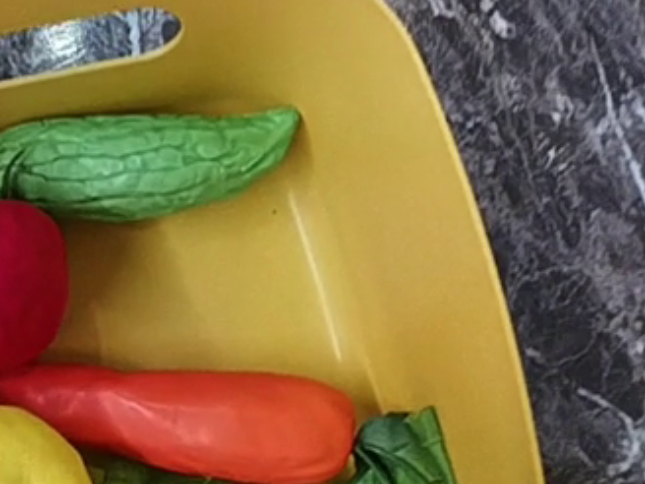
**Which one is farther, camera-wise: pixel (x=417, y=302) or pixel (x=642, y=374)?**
Pixel (x=642, y=374).

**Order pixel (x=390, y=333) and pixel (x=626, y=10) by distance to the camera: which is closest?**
Pixel (x=390, y=333).

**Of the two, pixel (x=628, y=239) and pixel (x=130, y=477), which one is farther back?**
Pixel (x=628, y=239).

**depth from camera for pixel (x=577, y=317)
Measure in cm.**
32.8 cm.

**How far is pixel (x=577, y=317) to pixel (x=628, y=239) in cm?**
5.5 cm.

